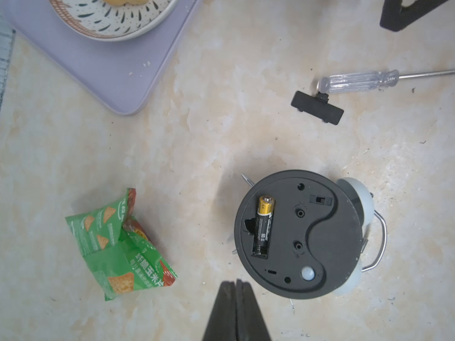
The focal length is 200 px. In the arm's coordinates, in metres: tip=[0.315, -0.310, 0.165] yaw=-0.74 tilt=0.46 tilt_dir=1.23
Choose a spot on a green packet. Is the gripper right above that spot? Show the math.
Green packet: pixel (127, 265)
Spot straight below the gripper: (248, 223)
Gap right in the picture ≈ -0.129 m
Gap up in the picture ≈ -0.047 m
Picture right, in the arm's axes = (cos(yaw), sin(yaw)) = (cos(-0.74), sin(-0.74)) = (0.738, -0.674)
Picture up, in the arm's axes = (-sin(yaw), cos(yaw)) = (0.674, 0.738)
Move = gap right * picture right + gap up * picture up = -0.129 * (0.738, -0.674) + (-0.047) * (0.674, 0.738) = (-0.127, 0.052) m
Target = tip + move = (0.315, -0.310) + (-0.127, 0.052) = (0.188, -0.258) m
Distance to move = sqrt((-0.127)^2 + 0.052^2) = 0.137 m
Lined up (within 0.02 m)? 0.137 >= 0.02, so no
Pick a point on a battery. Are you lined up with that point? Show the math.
Battery: pixel (267, 202)
Spot straight below the gripper: (248, 223)
Gap right in the picture ≈ 0.017 m
Gap up in the picture ≈ 0.021 m
Picture right, in the arm's axes = (cos(yaw), sin(yaw)) = (cos(-0.74), sin(-0.74)) = (0.738, -0.674)
Picture up, in the arm's axes = (-sin(yaw), cos(yaw)) = (0.674, 0.738)
Move = gap right * picture right + gap up * picture up = 0.017 * (0.738, -0.674) + 0.021 * (0.674, 0.738) = (0.027, 0.004) m
Target = tip + move = (0.315, -0.310) + (0.027, 0.004) = (0.342, -0.306) m
Distance to move = sqrt(0.027^2 + 0.004^2) = 0.027 m
Lined up (within 0.02 m)? 0.027 >= 0.02, so no
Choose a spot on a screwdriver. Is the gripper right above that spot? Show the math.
Screwdriver: pixel (358, 81)
Spot straight below the gripper: (248, 223)
Gap right in the picture ≈ 0.110 m
Gap up in the picture ≈ 0.133 m
Picture right, in the arm's axes = (cos(yaw), sin(yaw)) = (cos(-0.74), sin(-0.74)) = (0.738, -0.674)
Picture up, in the arm's axes = (-sin(yaw), cos(yaw)) = (0.674, 0.738)
Move = gap right * picture right + gap up * picture up = 0.110 * (0.738, -0.674) + 0.133 * (0.674, 0.738) = (0.171, 0.024) m
Target = tip + move = (0.315, -0.310) + (0.171, 0.024) = (0.486, -0.286) m
Distance to move = sqrt(0.171^2 + 0.024^2) = 0.173 m
Lined up (within 0.02 m)? 0.173 >= 0.02, so no
